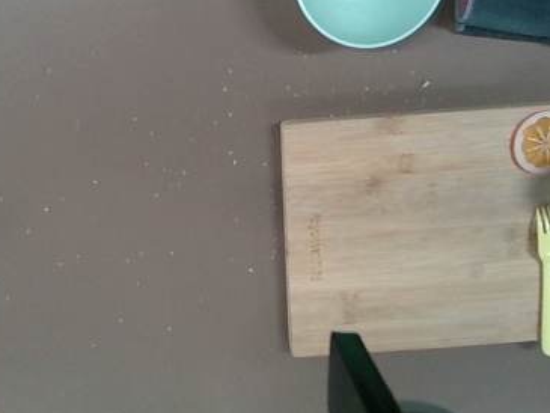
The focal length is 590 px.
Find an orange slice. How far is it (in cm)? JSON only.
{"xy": [547, 137], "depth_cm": 51.4}
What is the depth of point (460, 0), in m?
0.485
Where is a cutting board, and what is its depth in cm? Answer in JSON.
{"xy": [410, 232], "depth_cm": 53.8}
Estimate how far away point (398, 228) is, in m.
0.537
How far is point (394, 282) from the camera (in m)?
0.551
